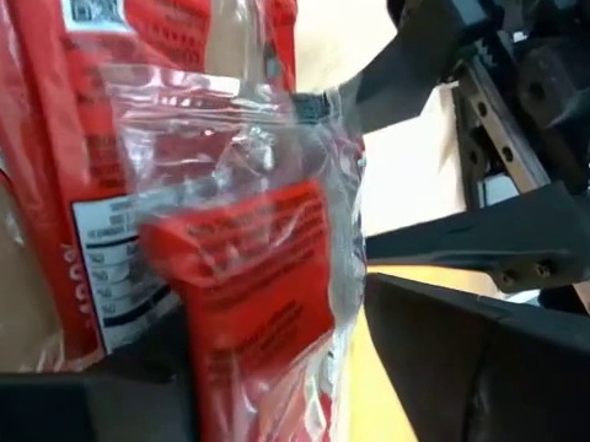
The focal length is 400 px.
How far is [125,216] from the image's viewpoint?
0.081 meters

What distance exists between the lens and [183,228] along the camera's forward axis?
0.227ft

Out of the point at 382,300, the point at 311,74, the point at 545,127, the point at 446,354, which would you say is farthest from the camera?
the point at 311,74

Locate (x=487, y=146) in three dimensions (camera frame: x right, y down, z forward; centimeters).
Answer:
(7.8, -3.0, 16.8)

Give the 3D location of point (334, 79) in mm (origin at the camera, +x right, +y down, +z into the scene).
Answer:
(25, -91, 259)

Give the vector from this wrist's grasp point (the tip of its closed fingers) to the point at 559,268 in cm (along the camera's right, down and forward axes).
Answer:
(8.7, -0.4, 2.9)

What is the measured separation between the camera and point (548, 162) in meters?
0.154

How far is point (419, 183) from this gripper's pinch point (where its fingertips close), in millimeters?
316

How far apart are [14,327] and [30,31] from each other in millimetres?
65

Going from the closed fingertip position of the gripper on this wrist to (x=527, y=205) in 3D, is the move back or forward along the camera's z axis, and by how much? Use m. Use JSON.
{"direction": "forward", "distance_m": 0.035}

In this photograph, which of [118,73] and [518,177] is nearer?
[118,73]

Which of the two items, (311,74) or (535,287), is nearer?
(535,287)

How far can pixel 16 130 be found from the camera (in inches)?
3.03

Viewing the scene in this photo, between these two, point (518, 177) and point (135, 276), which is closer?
point (135, 276)

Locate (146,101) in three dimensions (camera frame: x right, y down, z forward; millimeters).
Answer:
(-33, -26, 86)

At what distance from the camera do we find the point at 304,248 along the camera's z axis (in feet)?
0.285

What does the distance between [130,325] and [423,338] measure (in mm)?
61

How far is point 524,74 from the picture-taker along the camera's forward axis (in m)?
0.146

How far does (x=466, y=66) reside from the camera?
165 millimetres

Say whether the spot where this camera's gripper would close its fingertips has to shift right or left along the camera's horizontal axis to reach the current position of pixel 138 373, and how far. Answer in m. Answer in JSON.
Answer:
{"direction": "left", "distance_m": 0.024}

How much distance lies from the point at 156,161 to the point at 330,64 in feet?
0.651

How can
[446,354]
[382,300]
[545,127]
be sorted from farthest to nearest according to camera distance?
[545,127] > [382,300] > [446,354]

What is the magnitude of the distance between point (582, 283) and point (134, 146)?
145mm

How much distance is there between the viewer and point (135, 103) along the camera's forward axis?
0.276 ft

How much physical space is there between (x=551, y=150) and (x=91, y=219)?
155mm

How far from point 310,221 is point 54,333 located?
0.069m

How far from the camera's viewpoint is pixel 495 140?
0.160m
